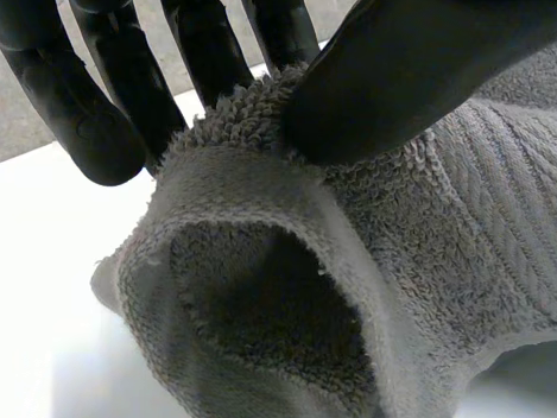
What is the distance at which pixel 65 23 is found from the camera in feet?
1.75

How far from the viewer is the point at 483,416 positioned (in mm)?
153

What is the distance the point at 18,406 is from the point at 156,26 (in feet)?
1.63

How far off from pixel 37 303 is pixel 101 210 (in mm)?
110

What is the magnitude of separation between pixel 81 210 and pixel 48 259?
68 mm

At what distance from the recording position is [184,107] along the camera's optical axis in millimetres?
579

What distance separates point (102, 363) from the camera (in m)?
0.21

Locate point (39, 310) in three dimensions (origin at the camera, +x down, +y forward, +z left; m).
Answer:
(0.059, 0.262, 0.138)

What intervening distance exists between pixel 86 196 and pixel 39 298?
0.466 ft

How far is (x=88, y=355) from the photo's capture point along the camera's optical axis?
0.725 ft

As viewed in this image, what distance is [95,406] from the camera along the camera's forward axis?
0.637 feet

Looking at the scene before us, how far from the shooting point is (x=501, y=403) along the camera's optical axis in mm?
156

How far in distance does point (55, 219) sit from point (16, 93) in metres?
0.27

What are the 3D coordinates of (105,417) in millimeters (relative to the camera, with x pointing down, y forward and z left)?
(85, 189, 71)

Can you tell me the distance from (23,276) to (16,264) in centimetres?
2.3

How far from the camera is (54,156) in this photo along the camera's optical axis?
52.2 centimetres

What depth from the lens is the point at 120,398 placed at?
196mm

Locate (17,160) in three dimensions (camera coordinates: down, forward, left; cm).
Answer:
(-5.8, 53.9, 31.7)
